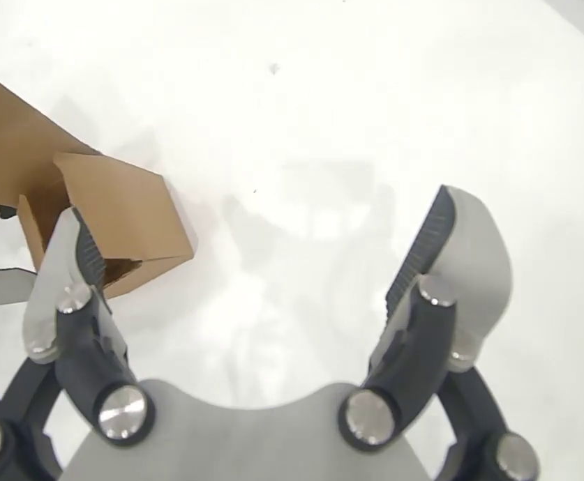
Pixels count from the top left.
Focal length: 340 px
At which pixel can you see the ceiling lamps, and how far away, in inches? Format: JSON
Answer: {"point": null, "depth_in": null}
